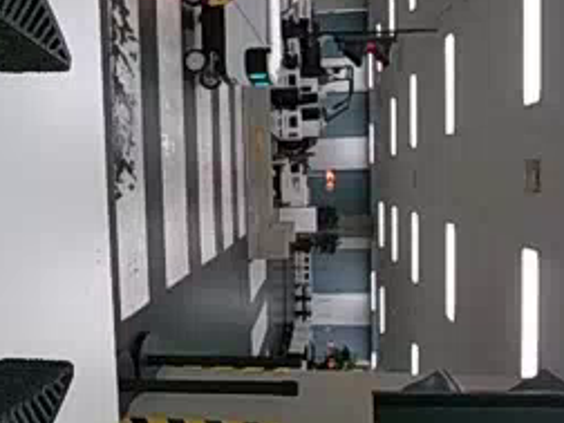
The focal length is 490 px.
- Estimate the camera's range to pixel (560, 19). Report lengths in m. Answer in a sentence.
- That's 3.49 m.
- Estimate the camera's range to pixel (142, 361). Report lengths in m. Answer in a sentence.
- That's 2.60 m.
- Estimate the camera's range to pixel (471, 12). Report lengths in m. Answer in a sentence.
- That's 5.47 m.
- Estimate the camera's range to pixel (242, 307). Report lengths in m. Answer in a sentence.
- That's 6.11 m.
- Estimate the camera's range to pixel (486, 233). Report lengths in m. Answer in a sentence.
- That's 5.07 m.
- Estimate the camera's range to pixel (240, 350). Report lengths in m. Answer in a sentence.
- That's 5.97 m.
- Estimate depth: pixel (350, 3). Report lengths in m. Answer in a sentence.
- I'd estimate 12.30 m.
